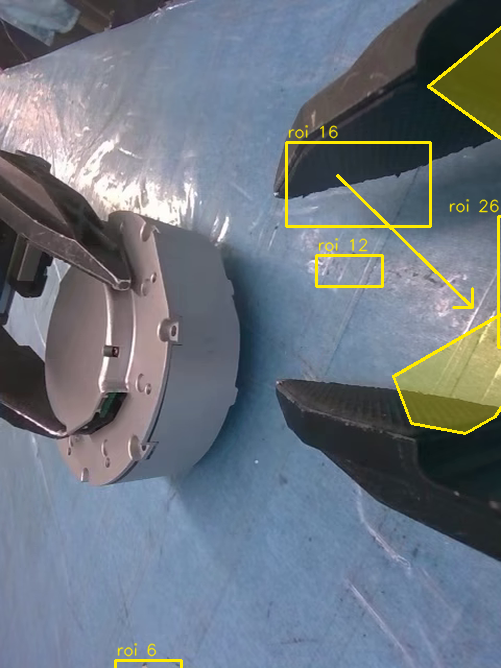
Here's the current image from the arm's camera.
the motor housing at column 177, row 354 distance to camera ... 10.9 cm
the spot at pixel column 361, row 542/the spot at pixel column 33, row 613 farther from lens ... the spot at pixel column 33, row 613
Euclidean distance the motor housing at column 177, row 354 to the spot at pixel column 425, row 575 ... 7.8 cm
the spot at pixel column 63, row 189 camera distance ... 12.8 cm
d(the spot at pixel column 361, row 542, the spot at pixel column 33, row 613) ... 27.8 cm
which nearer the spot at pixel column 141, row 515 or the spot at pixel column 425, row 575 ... the spot at pixel column 425, row 575
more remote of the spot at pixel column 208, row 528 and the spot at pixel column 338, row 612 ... the spot at pixel column 208, row 528
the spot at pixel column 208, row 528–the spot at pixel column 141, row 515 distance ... 4.9 cm
